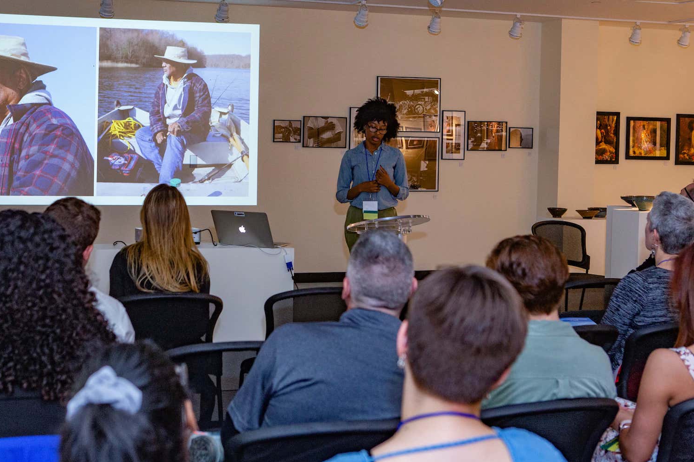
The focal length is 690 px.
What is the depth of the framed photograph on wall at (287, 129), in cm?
750.0
